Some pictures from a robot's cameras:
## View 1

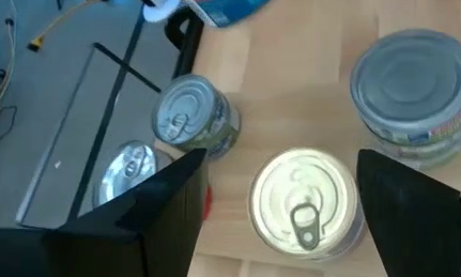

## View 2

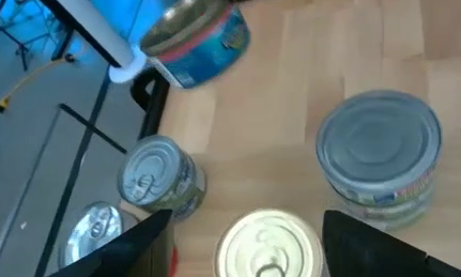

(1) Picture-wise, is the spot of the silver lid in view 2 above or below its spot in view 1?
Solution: Below
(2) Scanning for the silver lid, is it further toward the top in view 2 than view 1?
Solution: No
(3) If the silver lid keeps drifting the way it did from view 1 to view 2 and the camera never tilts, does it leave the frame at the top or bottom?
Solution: Bottom
